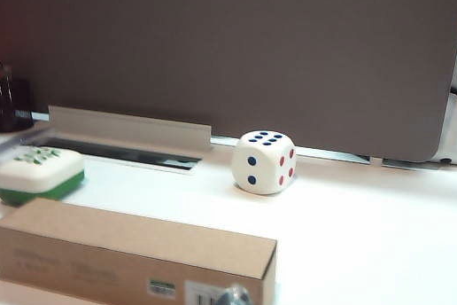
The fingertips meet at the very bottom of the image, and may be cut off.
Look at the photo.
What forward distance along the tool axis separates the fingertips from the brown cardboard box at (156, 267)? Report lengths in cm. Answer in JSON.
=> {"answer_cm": 19.2}
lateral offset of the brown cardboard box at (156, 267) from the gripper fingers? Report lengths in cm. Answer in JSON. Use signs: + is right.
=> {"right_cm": -10.3}
